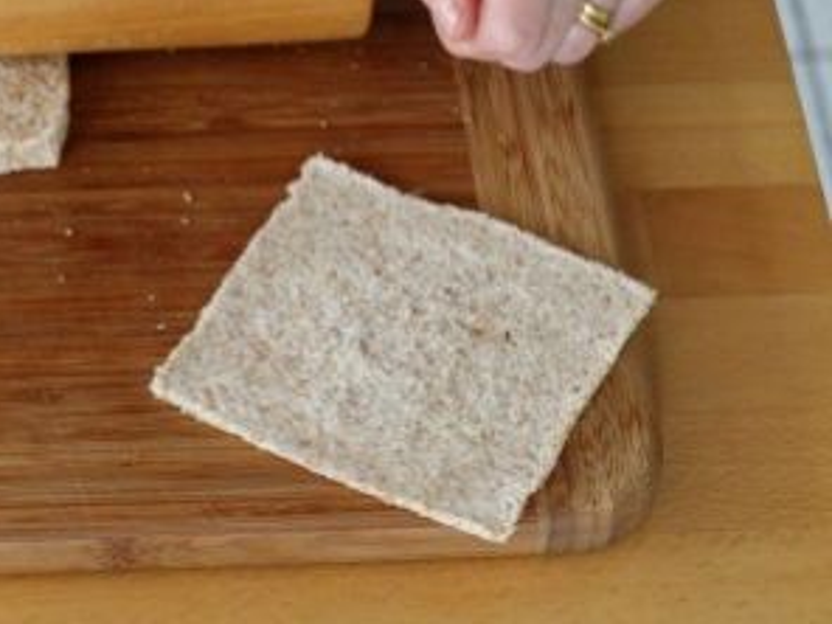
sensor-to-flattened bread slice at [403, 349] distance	1046 mm
